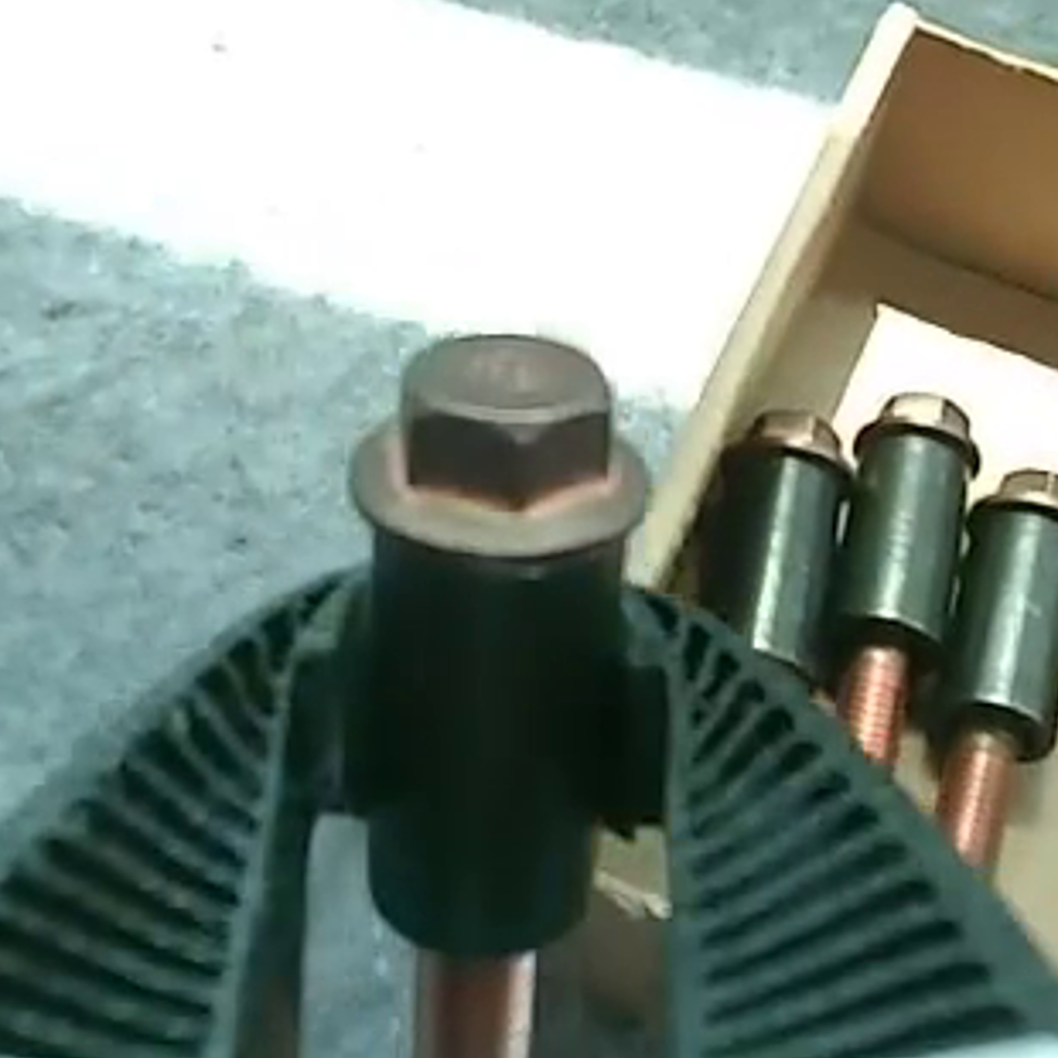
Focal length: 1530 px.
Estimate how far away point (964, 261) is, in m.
0.290
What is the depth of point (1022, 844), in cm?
22.3
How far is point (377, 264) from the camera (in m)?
0.273
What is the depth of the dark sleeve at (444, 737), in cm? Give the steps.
True size ≈ 2.1 cm
Edge pixels: (342, 737), (626, 737)
Size in the image = 626 - 342 = 284 px
Distance from the camera = focal length * true size / size in the image = 1530 * 2.1 / 284 = 11.3 cm
